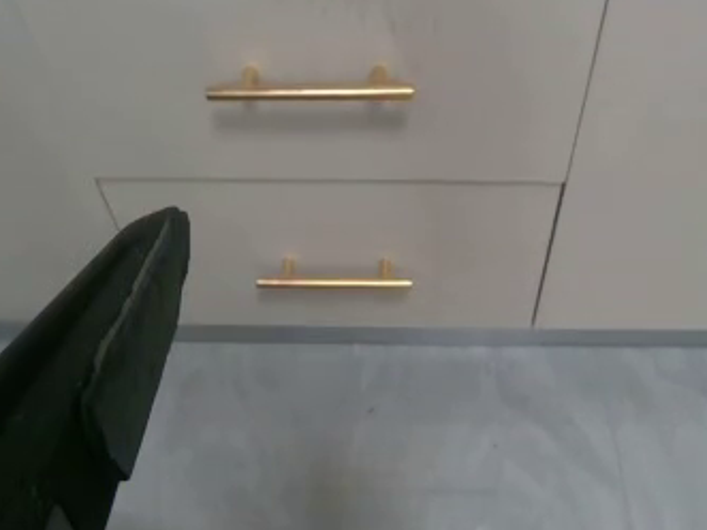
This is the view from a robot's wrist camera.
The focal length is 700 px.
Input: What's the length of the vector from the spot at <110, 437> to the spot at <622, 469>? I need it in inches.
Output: 28.6
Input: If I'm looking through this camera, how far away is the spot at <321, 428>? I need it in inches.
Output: 30.3
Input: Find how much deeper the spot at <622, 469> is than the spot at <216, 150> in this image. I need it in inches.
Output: 4.6
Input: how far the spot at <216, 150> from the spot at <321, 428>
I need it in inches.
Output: 13.0
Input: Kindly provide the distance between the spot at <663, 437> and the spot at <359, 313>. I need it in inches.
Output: 14.2
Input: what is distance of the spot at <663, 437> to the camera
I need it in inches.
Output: 29.3
